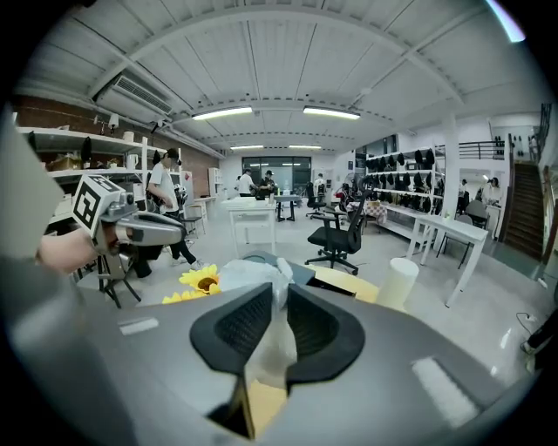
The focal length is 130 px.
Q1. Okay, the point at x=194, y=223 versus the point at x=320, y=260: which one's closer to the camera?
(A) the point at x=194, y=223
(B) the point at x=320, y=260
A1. (B)

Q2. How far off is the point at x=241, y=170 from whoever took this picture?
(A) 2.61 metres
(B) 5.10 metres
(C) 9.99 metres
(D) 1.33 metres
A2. (B)

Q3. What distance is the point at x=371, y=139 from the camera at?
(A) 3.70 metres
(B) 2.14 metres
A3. (A)

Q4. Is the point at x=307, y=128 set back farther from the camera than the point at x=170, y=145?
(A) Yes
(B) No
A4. (A)

